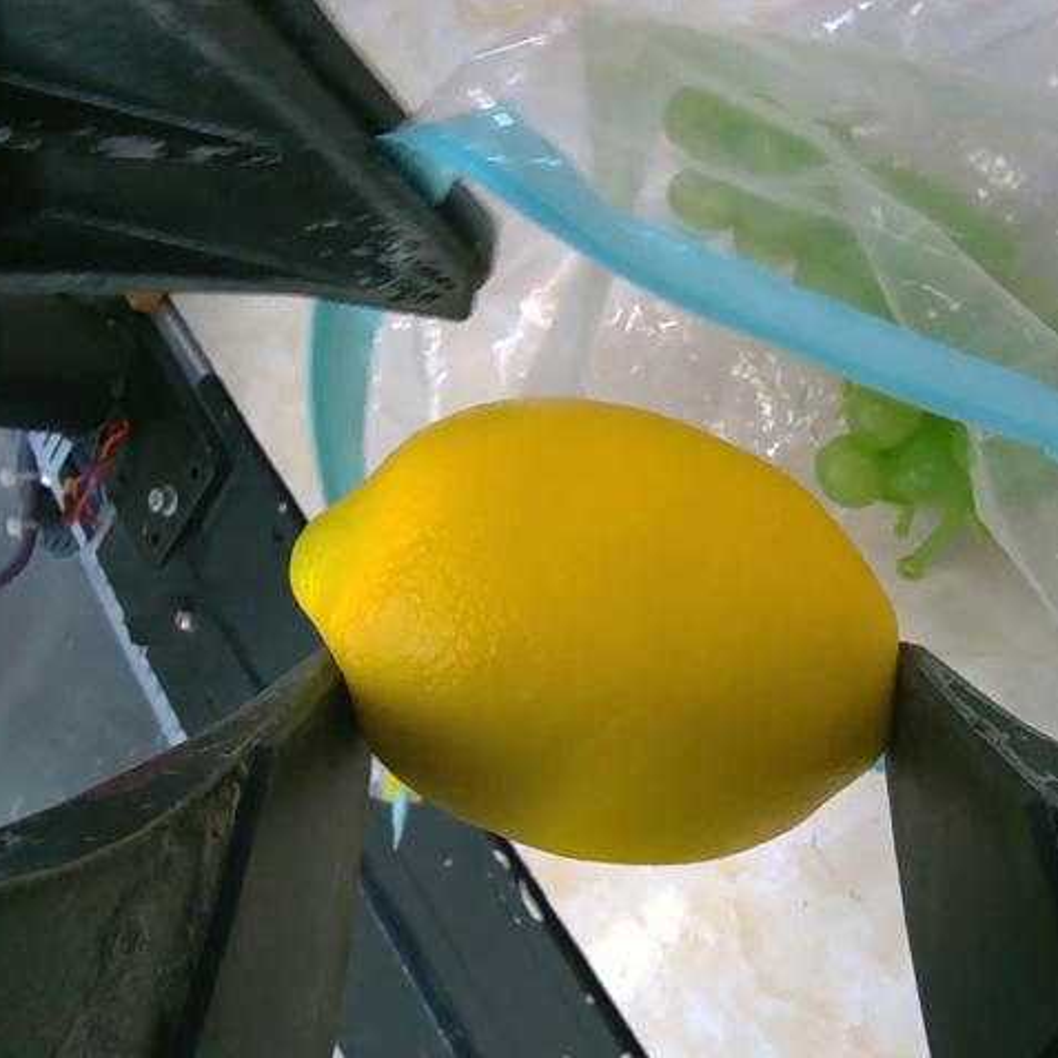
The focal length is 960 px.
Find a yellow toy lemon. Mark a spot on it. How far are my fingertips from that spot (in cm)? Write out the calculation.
Where the fingertips would meet: pixel (640, 664), depth ~ 14.9 cm
Yellow toy lemon: pixel (597, 604), depth ~ 11.4 cm
Ahead = object depth - fingertip depth = 11.4 - 14.9 = -3.5 cm
Right of the fingertips ~ -0.4 cm
Down from the fingertips ~ -1.2 cm
Straight-line distance = sqrt(ahead**2 + right**2 + down**2) = sqrt((-3.5)**2 + (-0.4)**2 + (-1.2)**2) = 3.7 cm
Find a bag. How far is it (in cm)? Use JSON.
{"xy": [799, 298], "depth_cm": 13.5}
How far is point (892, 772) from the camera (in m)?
0.14
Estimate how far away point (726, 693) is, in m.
0.12
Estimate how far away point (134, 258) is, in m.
0.15
